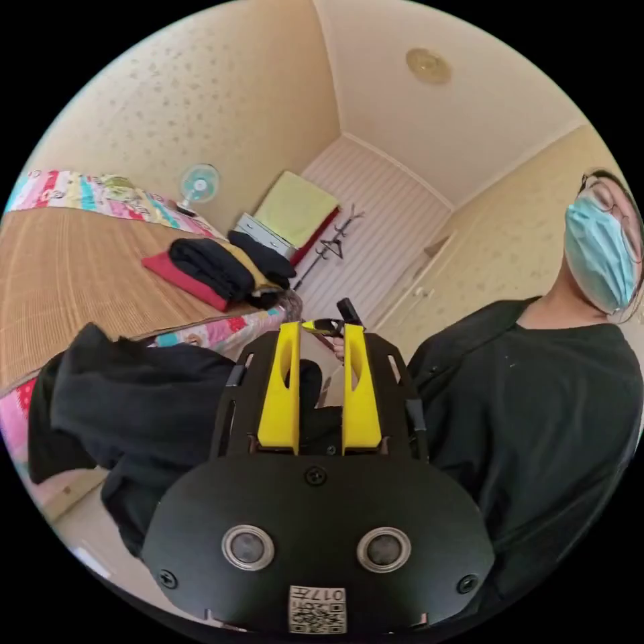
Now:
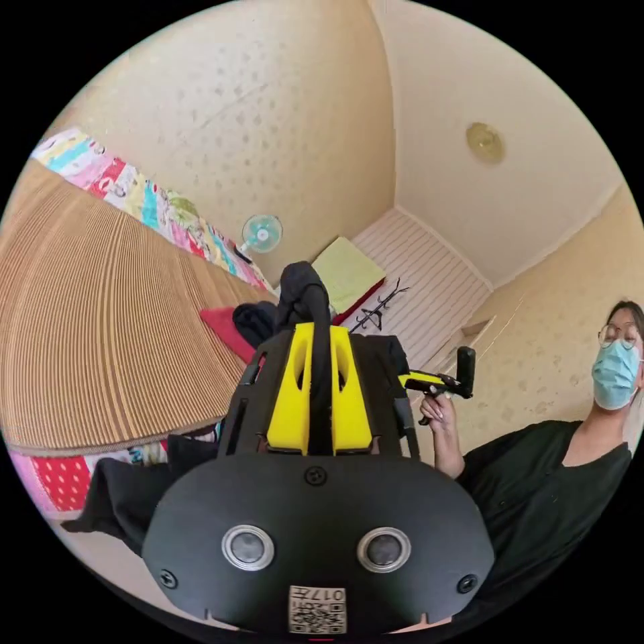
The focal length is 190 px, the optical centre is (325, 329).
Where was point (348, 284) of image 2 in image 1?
[302, 218]
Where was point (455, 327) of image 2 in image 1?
[418, 248]
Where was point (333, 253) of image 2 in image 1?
[282, 189]
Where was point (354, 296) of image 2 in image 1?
[310, 229]
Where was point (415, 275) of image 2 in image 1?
[371, 199]
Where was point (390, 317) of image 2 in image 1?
[350, 245]
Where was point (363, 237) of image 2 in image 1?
[312, 168]
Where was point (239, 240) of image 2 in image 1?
[179, 197]
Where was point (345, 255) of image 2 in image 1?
[294, 190]
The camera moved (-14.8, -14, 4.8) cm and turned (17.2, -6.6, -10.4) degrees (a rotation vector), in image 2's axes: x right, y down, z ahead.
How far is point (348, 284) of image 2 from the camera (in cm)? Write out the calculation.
Match in image 1: (302, 218)
Lens distortion: too large to triangulate
Estimated depth ≈ 261.4 cm
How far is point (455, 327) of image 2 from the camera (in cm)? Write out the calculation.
Match in image 1: (418, 248)
Lens distortion: too large to triangulate
Estimated depth ≈ 250.2 cm
